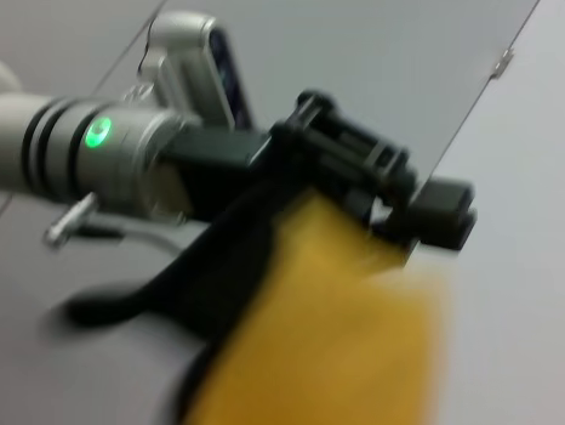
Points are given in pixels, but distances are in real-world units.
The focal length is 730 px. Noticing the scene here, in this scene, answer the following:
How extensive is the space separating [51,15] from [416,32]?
411 mm

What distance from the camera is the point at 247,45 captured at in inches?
30.21

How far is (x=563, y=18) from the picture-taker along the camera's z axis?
892 mm

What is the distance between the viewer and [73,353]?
72.8 centimetres

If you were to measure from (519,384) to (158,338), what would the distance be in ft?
1.174

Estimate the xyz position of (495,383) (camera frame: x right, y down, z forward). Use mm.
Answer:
(199, 159, 694)

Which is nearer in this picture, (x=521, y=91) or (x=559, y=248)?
(x=559, y=248)

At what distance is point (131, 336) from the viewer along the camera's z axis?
0.753 meters

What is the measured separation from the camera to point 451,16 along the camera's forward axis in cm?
87.2

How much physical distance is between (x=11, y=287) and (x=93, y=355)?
0.351ft

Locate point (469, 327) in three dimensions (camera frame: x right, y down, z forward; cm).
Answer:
(18.9, 11.5, 74.2)

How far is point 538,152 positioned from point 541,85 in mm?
96

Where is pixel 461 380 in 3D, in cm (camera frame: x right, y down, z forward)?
(17.3, 16.2, 71.6)

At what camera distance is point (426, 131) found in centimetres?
88.0

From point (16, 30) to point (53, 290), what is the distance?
24.3 cm

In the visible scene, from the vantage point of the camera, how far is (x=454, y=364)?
732 millimetres

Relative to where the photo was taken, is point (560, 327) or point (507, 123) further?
point (507, 123)

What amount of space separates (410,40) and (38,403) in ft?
1.836

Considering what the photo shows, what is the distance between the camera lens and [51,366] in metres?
0.720

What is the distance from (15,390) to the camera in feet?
2.319

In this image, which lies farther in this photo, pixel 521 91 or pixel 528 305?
pixel 521 91
